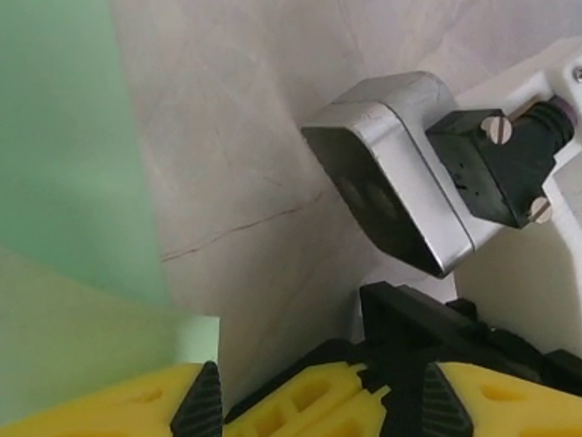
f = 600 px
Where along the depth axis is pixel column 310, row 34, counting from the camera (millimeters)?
Roughly 153 mm from the viewpoint.
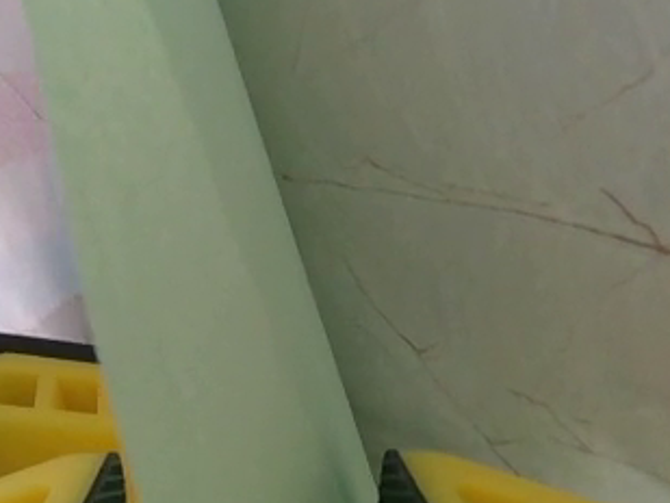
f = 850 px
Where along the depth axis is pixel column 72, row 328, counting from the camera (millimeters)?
Roughly 201 mm from the viewpoint.
